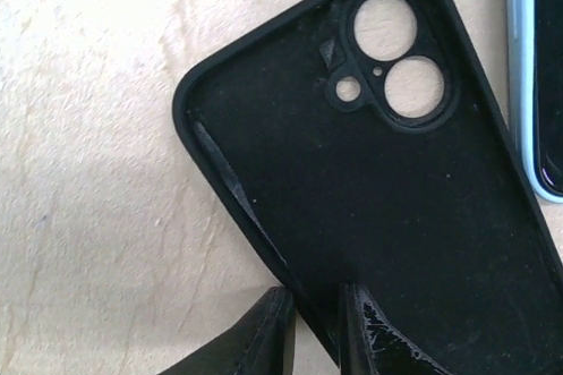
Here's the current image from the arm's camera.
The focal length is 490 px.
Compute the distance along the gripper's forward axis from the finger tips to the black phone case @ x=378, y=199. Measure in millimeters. 18
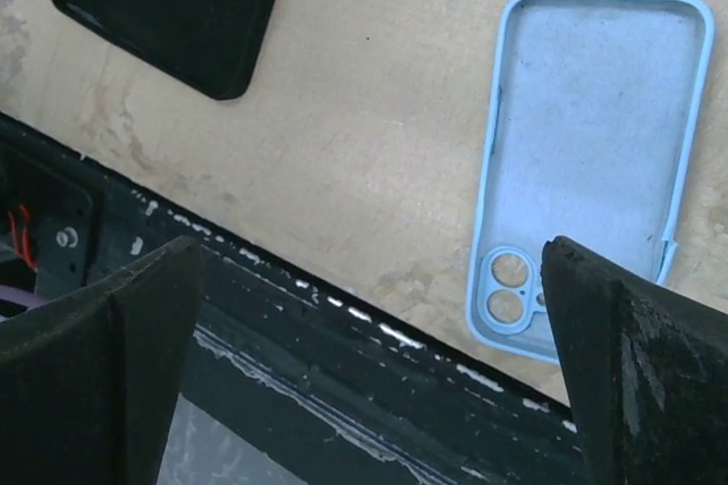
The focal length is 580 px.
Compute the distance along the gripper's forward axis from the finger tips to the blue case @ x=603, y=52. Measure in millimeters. 98
